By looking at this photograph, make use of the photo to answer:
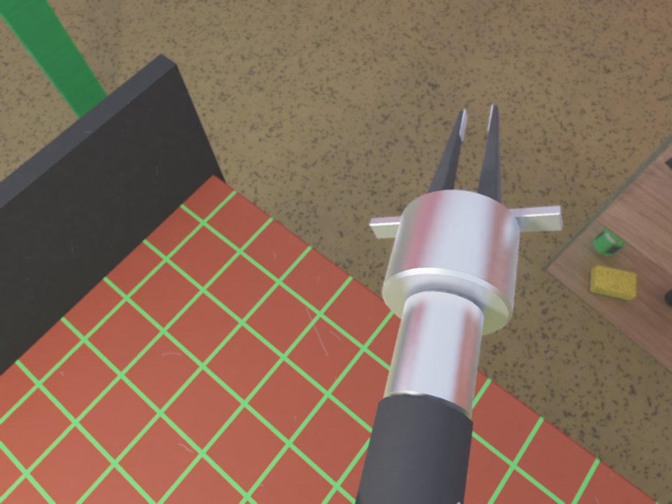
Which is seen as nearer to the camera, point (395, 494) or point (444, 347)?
point (395, 494)

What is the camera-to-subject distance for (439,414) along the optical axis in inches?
8.15

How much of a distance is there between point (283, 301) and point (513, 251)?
293 mm

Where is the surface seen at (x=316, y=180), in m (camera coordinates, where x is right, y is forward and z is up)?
(-0.057, 1.400, 0.203)

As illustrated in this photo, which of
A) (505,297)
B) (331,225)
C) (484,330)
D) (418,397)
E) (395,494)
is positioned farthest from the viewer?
(331,225)

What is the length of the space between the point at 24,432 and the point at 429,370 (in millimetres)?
425

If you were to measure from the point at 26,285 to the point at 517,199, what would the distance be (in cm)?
122.6

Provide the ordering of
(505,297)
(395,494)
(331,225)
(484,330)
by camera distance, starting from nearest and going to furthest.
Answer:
(395,494) → (505,297) → (484,330) → (331,225)

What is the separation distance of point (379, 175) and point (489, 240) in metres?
1.179

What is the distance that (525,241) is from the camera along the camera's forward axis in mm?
1310

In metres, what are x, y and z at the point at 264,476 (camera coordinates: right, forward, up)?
(-0.064, 0.437, -0.201)

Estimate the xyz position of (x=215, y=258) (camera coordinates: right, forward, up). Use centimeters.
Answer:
(-13.0, 52.5, -0.7)

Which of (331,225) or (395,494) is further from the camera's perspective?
(331,225)

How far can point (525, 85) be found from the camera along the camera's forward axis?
5.015 ft

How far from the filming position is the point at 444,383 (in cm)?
21.6

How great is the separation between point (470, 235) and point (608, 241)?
1161 millimetres

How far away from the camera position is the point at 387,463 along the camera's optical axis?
0.656 feet

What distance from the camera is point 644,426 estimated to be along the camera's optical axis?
1116mm

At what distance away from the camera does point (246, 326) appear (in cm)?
49.4

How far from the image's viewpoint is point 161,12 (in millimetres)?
1690

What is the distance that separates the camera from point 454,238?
9.56 inches

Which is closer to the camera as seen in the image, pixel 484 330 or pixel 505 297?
pixel 505 297

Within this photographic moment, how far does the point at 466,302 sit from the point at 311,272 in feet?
0.953
